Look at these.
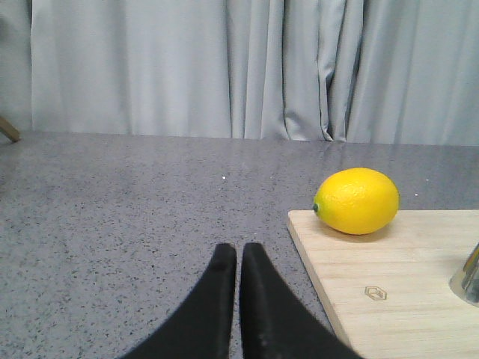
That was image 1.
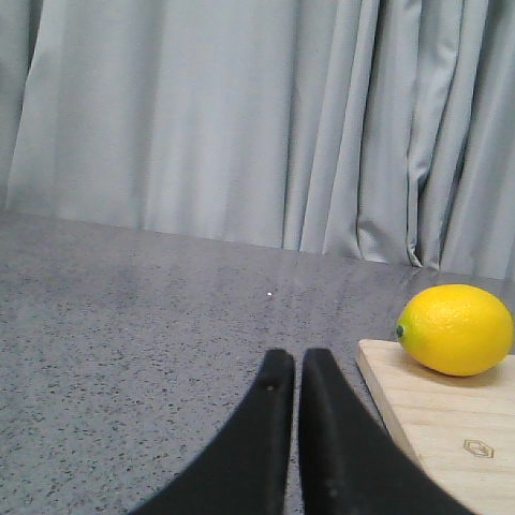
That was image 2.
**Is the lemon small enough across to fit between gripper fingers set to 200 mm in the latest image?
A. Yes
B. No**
A

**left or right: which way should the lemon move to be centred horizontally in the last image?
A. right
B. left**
B

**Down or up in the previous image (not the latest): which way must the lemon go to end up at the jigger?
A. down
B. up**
A

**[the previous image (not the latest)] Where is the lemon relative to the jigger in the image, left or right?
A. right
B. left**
B

